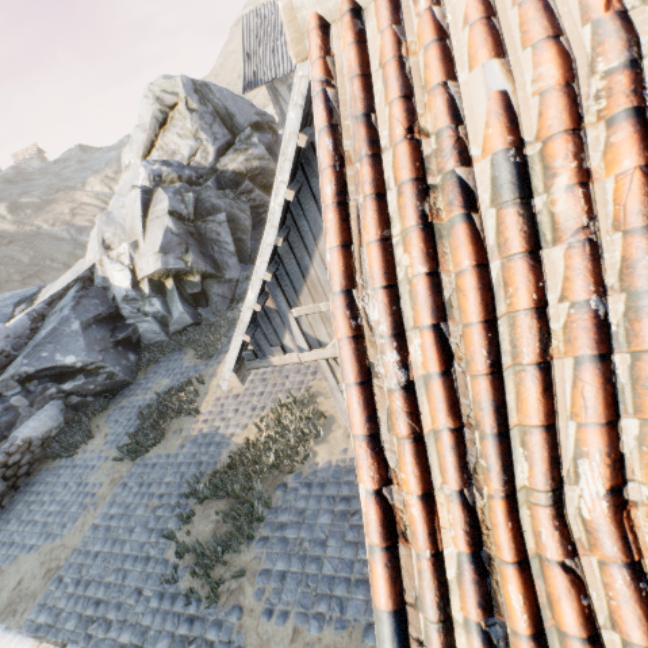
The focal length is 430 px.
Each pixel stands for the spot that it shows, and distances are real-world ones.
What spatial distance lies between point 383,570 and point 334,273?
4.12 ft

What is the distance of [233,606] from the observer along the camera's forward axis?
6.10 metres

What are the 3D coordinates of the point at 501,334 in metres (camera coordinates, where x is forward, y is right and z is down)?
(1.75, 0.69, 0.04)

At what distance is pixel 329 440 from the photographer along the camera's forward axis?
8.10m

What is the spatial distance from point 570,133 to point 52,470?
1277 cm

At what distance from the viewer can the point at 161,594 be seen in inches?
262

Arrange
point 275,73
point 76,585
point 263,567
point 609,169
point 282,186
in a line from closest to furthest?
1. point 609,169
2. point 282,186
3. point 263,567
4. point 76,585
5. point 275,73

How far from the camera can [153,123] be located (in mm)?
16170

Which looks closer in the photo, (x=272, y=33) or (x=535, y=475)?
(x=535, y=475)

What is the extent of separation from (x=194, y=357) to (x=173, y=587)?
715 cm

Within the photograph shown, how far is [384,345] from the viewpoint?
1889mm

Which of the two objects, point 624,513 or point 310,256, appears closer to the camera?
point 624,513

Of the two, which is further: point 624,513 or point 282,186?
point 282,186

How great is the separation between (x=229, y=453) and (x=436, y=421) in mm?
7784

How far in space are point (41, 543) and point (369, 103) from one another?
1048 cm

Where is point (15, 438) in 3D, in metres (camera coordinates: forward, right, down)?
(10.76, -7.97, 2.96)

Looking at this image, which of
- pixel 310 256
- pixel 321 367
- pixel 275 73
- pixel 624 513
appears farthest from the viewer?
pixel 275 73

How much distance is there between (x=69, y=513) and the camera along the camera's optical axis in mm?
9058

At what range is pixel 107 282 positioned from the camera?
14827mm

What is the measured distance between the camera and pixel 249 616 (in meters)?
5.91

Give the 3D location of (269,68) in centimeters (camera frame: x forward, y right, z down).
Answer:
(1857, -236, -1103)

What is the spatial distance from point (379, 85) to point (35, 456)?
42.2ft

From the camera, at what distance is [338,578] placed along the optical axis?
5.92 meters
